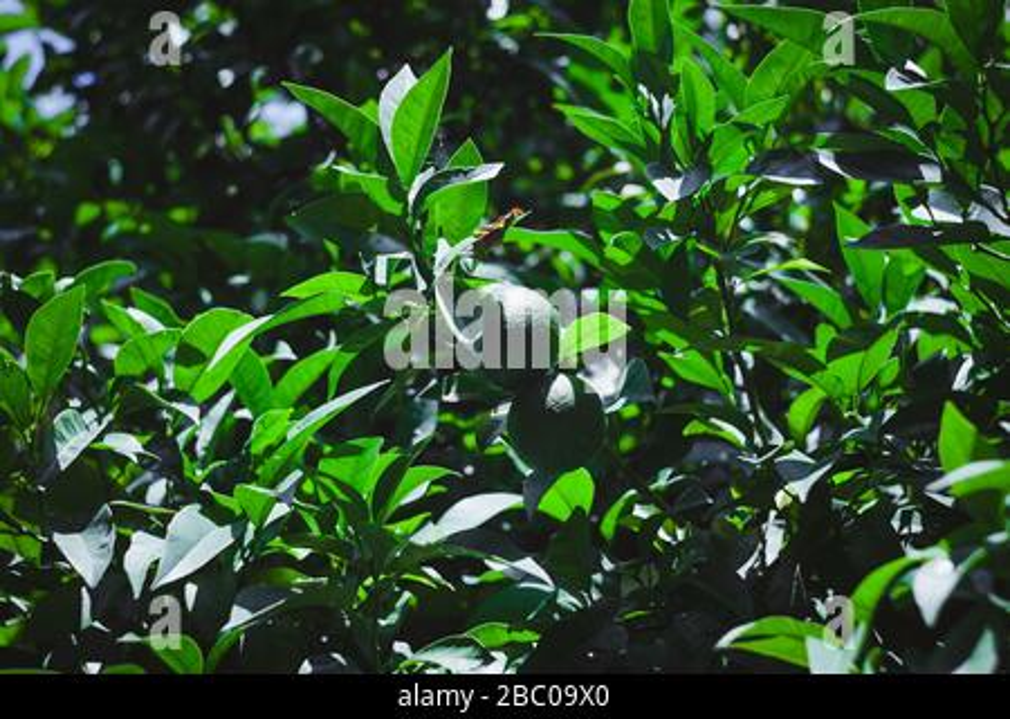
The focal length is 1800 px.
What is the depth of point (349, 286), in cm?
100.5
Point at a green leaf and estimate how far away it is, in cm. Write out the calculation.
Position in the image: (925, 237)
Edges: (851, 246), (997, 237)
Size in pixels = sqrt((997 - 851)**2 + (246 - 237)**2) = 146 px
Real size ~ 7.8 cm
Depth = focal length * real size / size in pixels = 1800 * 7.8 / 146 = 96.2 cm
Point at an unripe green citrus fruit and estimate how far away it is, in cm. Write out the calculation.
Position in the image: (519, 335)
Edges: (515, 286), (521, 387)
Size in pixels = sqrt((521 - 515)**2 + (387 - 286)**2) = 101 px
Real size ~ 5.2 cm
Depth = focal length * real size / size in pixels = 1800 * 5.2 / 101 = 92.7 cm
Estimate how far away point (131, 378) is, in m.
1.061
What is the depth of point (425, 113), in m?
0.970
